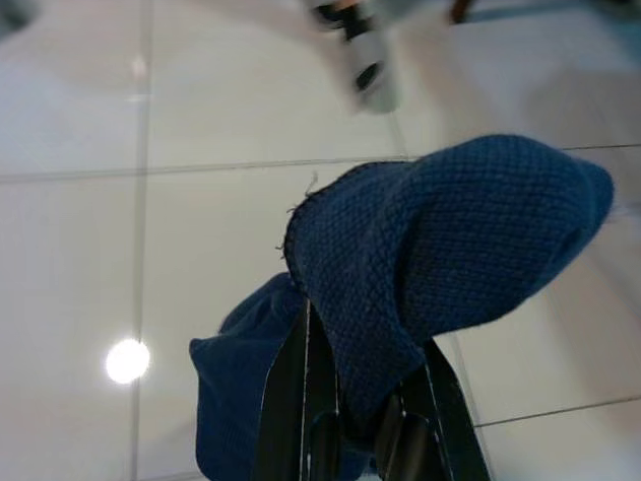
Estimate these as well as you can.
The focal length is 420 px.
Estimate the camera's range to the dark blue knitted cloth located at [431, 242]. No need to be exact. 6 centimetres
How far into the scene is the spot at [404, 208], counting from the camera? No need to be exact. 6 centimetres
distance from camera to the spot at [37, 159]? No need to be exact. 87 centimetres
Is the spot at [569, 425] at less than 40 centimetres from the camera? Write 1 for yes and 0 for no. 0
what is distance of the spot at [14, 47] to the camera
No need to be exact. 97 centimetres
